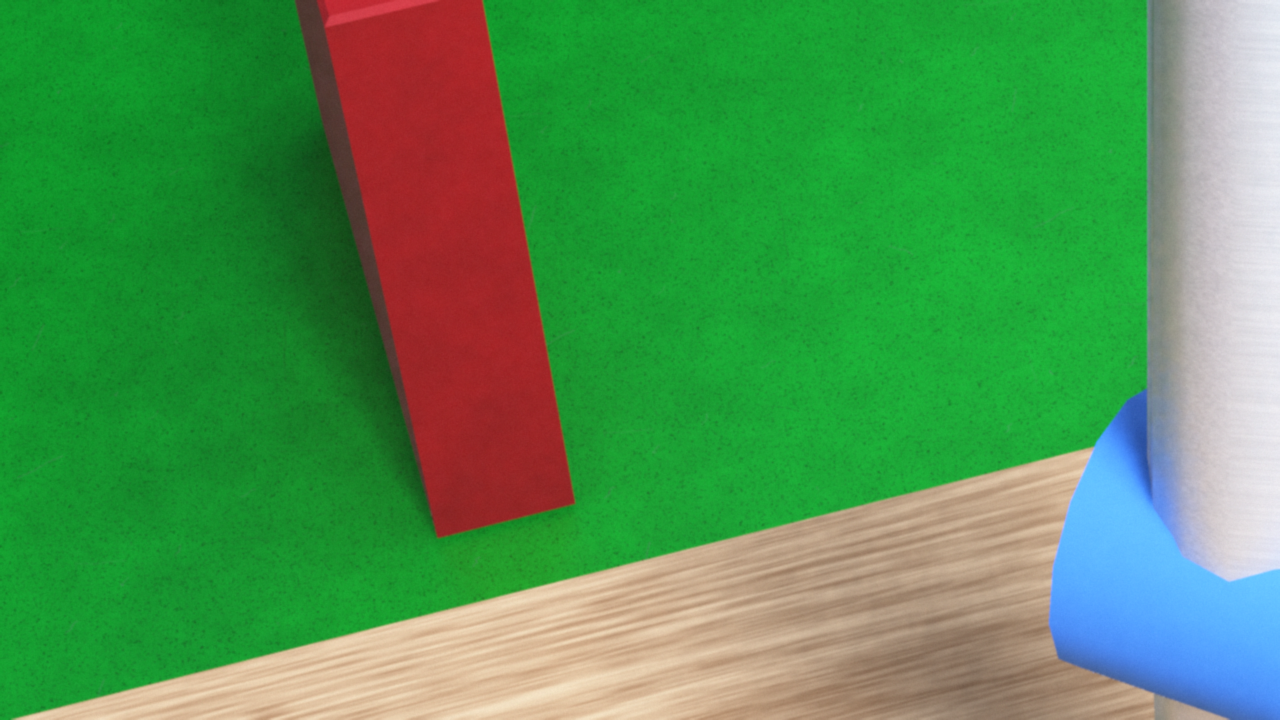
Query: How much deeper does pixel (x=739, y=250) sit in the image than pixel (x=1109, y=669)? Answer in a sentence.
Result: Pixel (x=739, y=250) is farther from the camera than pixel (x=1109, y=669) by 70.5 inches.
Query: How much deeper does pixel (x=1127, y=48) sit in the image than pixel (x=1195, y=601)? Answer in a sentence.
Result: Pixel (x=1127, y=48) is farther from the camera than pixel (x=1195, y=601) by 75.9 inches.
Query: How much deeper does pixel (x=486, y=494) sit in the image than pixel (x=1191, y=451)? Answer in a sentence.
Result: Pixel (x=486, y=494) is farther from the camera than pixel (x=1191, y=451) by 64.6 inches.
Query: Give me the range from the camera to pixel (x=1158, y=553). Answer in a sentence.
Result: In camera coordinates, pixel (x=1158, y=553) has a depth of 28.3 inches.
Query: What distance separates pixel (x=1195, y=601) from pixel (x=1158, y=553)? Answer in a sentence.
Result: The distance of pixel (x=1195, y=601) from pixel (x=1158, y=553) is about 0.5 inches.
